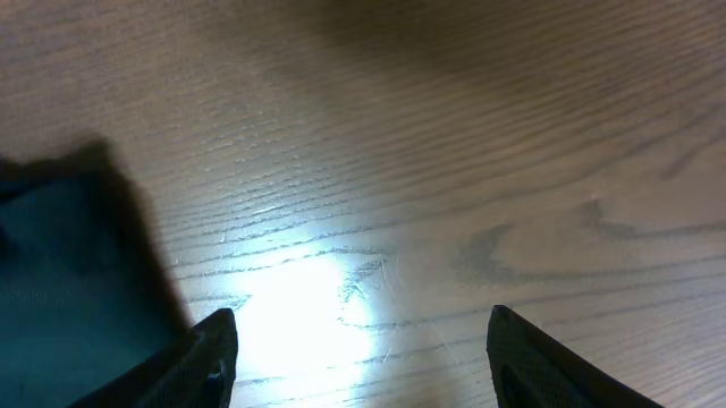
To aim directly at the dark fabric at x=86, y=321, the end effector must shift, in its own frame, down.
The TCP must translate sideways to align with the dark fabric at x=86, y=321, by 15.8 cm to the left.
